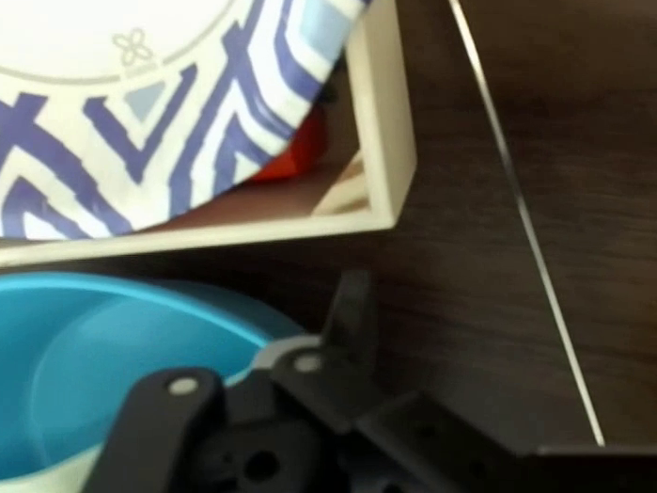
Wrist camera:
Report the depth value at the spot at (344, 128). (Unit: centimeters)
18.6
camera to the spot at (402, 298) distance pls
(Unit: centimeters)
23.0
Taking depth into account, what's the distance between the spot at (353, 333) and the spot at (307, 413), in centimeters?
2.4
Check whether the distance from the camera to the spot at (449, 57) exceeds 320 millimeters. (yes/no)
No
